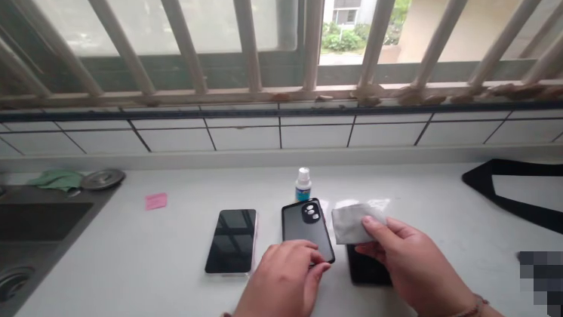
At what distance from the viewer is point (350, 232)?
0.324 metres

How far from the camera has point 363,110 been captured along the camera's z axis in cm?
47.8

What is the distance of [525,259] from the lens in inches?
13.85

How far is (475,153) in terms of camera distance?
55.0 centimetres

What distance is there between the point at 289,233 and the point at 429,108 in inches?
16.05

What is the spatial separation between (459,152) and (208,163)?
57.6 cm

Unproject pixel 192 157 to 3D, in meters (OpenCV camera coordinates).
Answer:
(-0.208, -0.002, 0.563)

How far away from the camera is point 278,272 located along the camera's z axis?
0.252 meters

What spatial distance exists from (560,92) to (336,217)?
514 mm

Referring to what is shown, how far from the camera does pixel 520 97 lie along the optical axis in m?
0.456

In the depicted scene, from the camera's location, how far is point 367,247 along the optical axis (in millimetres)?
348

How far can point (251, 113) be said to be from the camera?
1.570ft

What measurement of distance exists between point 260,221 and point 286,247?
0.145 m

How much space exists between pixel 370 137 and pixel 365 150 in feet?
0.136

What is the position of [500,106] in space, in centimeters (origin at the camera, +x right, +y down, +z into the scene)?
(41.6, -13.0, 47.3)

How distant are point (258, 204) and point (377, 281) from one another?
257 millimetres

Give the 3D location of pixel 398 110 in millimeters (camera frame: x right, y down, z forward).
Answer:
(225, -123, 479)

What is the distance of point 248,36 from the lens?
0.393m
